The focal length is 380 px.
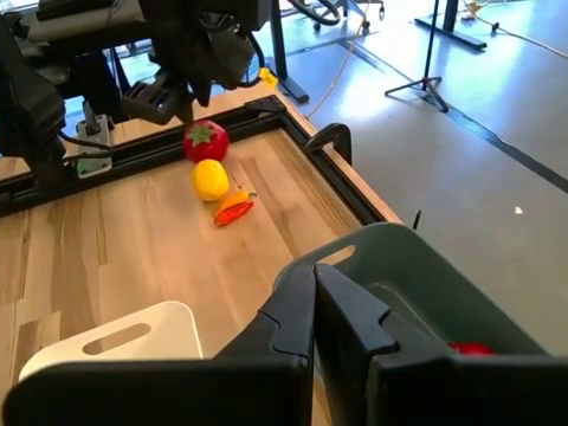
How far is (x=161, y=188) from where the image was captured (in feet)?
1.877

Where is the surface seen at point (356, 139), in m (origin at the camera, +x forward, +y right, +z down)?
(2.186, 0.412, -0.420)

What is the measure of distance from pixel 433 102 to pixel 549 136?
2.167ft

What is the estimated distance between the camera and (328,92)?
102.47 inches

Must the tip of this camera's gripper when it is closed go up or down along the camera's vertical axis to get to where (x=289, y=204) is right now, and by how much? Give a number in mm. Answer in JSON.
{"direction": "up", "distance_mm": 31}

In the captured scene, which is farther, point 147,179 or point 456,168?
point 456,168

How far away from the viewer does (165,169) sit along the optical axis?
607 mm

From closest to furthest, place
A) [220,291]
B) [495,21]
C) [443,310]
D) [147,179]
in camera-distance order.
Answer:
1. [443,310]
2. [220,291]
3. [147,179]
4. [495,21]

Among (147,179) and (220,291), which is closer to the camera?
(220,291)

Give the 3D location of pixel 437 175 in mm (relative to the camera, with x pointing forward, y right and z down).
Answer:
(1880, 748, -182)

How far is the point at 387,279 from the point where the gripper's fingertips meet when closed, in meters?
0.303

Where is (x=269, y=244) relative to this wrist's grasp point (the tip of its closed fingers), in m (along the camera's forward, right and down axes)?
(0.359, -0.028, 0.019)

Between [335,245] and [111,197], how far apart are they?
37.8cm

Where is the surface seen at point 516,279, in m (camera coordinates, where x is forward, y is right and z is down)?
(1.417, 0.860, 0.248)

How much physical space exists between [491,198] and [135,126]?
1.585 meters

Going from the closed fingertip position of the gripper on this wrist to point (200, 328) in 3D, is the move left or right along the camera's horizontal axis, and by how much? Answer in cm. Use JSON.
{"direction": "left", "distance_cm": 9.6}

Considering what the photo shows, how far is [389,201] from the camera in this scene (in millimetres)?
1787

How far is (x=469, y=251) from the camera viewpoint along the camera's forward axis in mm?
1534

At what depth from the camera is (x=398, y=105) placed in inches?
94.51

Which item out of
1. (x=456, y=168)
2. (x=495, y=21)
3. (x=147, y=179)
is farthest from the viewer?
(x=495, y=21)

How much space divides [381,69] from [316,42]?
2.553 feet

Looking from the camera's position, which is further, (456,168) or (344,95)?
(344,95)

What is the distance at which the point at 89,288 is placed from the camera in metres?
0.449

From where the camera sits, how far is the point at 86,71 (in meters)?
0.806

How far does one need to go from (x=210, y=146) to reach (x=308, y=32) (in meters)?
3.291

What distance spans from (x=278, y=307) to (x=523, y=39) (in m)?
3.604

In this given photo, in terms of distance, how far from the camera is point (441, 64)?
2745 millimetres
